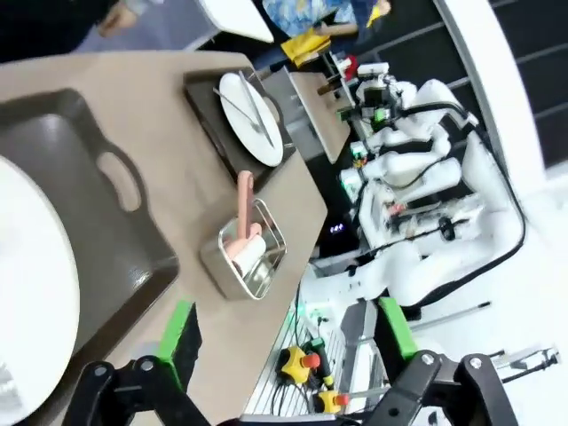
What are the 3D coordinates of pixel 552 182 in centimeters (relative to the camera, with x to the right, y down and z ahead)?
(389.2, -51.2, 346.3)

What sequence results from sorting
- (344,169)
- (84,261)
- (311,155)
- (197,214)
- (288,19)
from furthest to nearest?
1. (344,169)
2. (311,155)
3. (288,19)
4. (197,214)
5. (84,261)

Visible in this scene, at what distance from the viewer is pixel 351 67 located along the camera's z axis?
13.391 ft

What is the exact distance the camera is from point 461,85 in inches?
152.91

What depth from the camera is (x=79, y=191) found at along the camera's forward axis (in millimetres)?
331

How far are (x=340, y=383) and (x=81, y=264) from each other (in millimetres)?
1046

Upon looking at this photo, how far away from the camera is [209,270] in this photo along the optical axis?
48.4 cm

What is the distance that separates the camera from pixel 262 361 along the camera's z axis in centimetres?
52.2

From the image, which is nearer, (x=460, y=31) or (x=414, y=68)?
(x=460, y=31)

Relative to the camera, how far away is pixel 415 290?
0.814 m

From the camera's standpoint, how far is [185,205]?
49.5 centimetres

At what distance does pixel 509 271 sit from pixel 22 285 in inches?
153.77

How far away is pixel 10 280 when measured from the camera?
218mm

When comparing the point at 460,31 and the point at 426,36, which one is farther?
the point at 426,36

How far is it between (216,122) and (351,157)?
1.854 meters

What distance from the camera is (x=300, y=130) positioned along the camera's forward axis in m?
1.902

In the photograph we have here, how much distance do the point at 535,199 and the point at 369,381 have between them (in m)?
3.999

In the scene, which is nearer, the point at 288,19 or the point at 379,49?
the point at 288,19

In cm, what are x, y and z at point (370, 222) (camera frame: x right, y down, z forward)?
(60.7, 3.1, 217.6)

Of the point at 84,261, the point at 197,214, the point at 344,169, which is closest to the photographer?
the point at 84,261

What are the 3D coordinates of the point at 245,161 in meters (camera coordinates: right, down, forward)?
(-0.083, -0.124, 0.705)

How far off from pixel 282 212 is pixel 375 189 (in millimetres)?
1913

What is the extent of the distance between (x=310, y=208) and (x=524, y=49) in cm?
432.4
